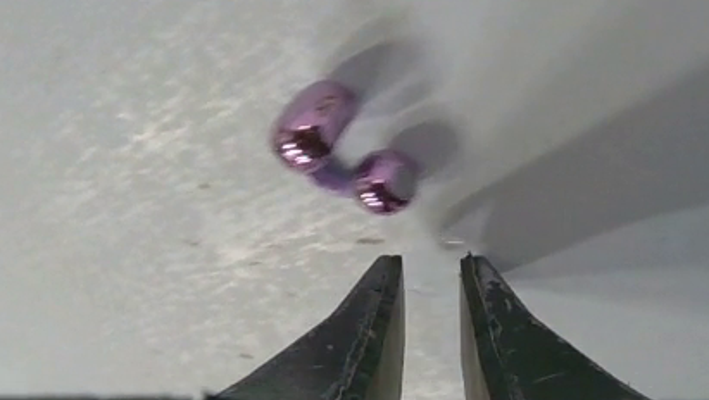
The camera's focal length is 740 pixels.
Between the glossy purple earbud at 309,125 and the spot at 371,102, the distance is 13 mm.
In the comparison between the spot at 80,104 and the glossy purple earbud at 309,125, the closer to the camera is the glossy purple earbud at 309,125.
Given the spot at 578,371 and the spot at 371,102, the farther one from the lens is the spot at 371,102.
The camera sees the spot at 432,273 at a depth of 158 mm.
